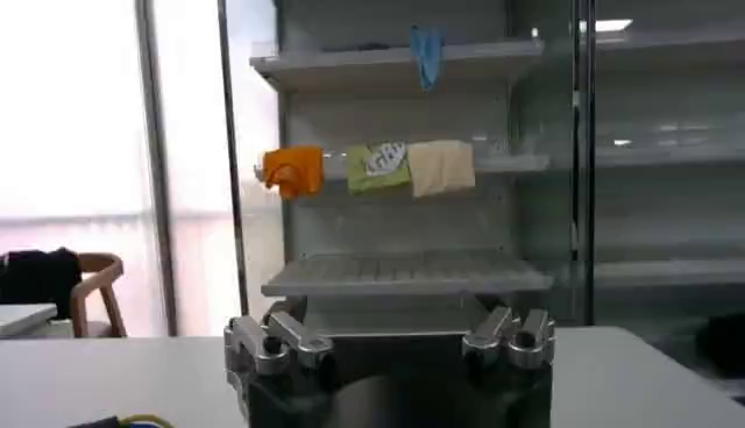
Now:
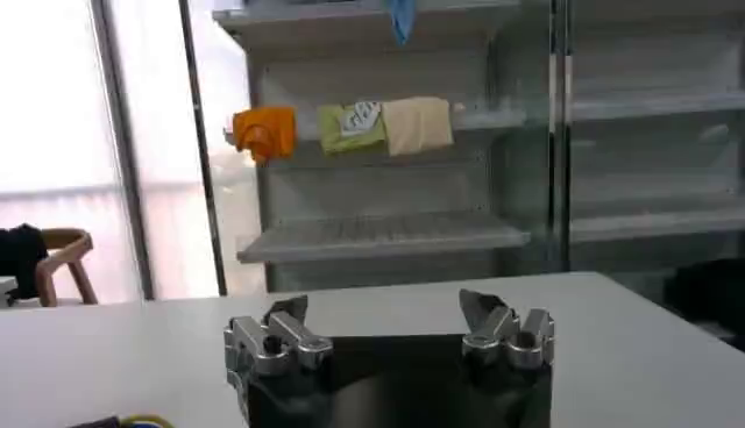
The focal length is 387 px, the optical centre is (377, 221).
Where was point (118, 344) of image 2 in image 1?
[151, 381]
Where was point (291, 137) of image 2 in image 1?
[318, 176]
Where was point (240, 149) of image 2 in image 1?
[269, 186]
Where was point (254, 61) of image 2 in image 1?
[285, 100]
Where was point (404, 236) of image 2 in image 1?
[425, 275]
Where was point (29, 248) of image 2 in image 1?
[66, 271]
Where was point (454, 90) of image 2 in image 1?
[476, 132]
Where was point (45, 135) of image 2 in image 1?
[89, 165]
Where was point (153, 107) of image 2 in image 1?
[188, 141]
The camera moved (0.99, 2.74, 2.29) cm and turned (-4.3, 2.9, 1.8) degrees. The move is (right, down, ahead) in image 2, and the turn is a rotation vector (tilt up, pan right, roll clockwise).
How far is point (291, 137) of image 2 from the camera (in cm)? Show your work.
Same point in image 1: (318, 176)
Lens distortion: small
Corrected for the turn = (318, 176) rotated by (4.3, -2.9, -1.8) degrees = (295, 148)
Parallax in y = 148 - 137 = 11 px
Pixels from centre = 148 - 221 = -73 px
Depth = (focal length * move down - pixels from centre * move ahead) / parallax = (387 * 2.74 - (-73) * 2.29) / 11 = (1060.38 - (-167.17)) / 11 = 1227.55 / 11 = 111.6 cm
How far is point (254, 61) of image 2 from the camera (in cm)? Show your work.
Same point in image 1: (285, 100)
Lens distortion: small
Corrected for the turn = (285, 100) rotated by (4.3, -2.9, -1.8) degrees = (257, 69)
Parallax in y = 69 - 61 = 8 px, too small to triangulate
Depth by eye ≈ 146.1 cm
